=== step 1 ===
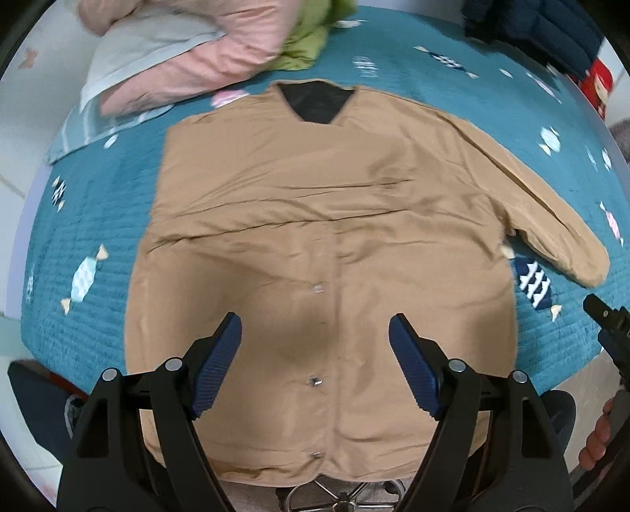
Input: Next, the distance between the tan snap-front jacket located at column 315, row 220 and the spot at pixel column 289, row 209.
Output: The distance is about 3.1 cm.
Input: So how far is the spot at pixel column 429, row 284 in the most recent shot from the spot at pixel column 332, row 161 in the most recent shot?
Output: Roughly 17.9 cm in a straight line.
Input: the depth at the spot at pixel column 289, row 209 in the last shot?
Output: Maybe 25.7 cm.
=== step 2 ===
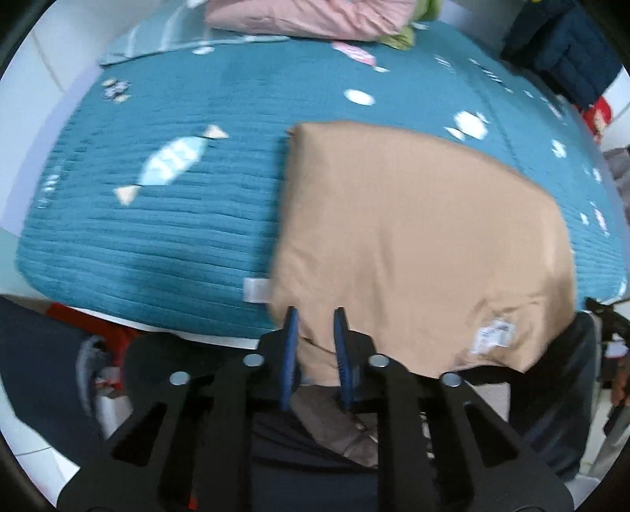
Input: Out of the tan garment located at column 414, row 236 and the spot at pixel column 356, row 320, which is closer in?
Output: The spot at pixel column 356, row 320 sits closer.
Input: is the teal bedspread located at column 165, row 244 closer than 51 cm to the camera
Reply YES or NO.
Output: YES
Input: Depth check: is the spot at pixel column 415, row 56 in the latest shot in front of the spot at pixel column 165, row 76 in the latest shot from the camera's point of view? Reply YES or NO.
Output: NO
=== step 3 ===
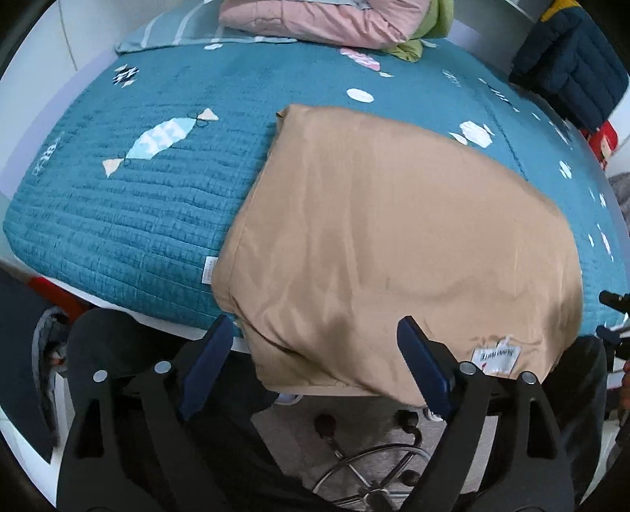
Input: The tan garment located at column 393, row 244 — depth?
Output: About 18.4 cm.
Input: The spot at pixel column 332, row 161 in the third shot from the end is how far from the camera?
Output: 27.9 cm.
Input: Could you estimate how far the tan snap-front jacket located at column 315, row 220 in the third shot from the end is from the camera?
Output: 25.0 cm from the camera.
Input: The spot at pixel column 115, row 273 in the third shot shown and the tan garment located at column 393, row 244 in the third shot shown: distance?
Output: Around 24.7 cm, point to point.
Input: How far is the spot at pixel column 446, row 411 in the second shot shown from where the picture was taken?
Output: Somewhere near 5.0 cm.
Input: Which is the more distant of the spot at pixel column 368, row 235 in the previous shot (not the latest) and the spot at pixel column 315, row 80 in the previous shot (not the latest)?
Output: That's the spot at pixel column 315, row 80 in the previous shot (not the latest).
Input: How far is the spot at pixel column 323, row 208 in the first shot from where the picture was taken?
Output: It's about 25.4 cm away.
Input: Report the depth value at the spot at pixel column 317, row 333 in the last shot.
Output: Roughly 15.4 cm.
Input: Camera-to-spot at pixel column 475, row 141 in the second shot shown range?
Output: About 32.7 cm from the camera.
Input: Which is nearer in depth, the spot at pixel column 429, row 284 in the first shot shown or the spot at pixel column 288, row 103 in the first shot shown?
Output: The spot at pixel column 429, row 284 in the first shot shown is closest.
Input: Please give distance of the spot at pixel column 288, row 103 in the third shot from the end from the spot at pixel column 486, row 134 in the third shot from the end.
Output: My estimate is 31.2 cm.
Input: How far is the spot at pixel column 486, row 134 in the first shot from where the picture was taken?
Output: Looks like 27.7 cm.
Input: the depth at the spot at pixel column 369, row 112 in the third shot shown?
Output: Depth: 29.4 cm.
